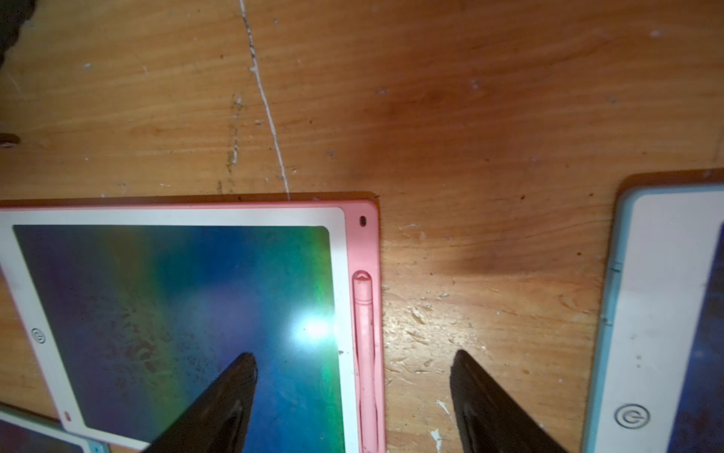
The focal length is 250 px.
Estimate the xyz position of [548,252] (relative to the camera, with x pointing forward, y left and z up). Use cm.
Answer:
(11.1, -8.4, -1.2)

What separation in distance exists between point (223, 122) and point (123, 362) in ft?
0.617

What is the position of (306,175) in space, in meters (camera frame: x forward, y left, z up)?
(0.129, 0.025, 0.022)

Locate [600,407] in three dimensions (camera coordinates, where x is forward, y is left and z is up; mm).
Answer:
(118, -114, -80)

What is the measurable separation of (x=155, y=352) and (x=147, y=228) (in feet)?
0.286

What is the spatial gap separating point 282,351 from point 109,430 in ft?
0.641

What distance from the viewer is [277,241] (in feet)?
0.451

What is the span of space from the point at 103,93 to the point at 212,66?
75mm

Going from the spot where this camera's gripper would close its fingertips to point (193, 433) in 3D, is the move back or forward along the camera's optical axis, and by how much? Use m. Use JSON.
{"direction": "back", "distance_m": 0.034}

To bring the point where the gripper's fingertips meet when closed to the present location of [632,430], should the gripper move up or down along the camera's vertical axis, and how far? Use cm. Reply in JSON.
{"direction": "down", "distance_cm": 3.9}

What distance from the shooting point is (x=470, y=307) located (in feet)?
0.410

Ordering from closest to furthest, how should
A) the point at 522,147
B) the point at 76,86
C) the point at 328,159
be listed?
1. the point at 522,147
2. the point at 328,159
3. the point at 76,86

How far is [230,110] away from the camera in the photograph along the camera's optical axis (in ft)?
0.425

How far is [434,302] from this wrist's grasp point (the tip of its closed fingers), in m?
0.054

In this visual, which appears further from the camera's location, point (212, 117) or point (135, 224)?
point (135, 224)

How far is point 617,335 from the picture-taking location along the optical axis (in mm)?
108

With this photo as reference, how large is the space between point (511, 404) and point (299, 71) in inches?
5.49

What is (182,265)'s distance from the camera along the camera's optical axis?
0.514ft

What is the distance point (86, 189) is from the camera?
0.163 m

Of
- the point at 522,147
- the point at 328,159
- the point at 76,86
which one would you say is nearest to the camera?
the point at 522,147

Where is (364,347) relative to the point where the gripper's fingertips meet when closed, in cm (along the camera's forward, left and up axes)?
(4.5, -0.4, -1.3)

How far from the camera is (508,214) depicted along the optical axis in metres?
0.111

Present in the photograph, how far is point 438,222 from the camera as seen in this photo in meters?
0.119

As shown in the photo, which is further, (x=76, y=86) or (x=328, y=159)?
(x=76, y=86)

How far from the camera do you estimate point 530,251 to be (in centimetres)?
11.3

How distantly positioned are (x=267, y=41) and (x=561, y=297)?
0.173 m

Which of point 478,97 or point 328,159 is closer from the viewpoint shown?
point 478,97
